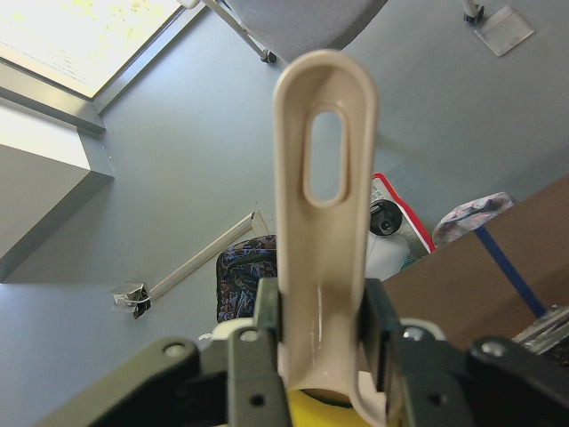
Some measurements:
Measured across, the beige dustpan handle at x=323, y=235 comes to 3cm.
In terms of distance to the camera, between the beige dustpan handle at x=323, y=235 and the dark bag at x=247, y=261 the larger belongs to the dark bag.
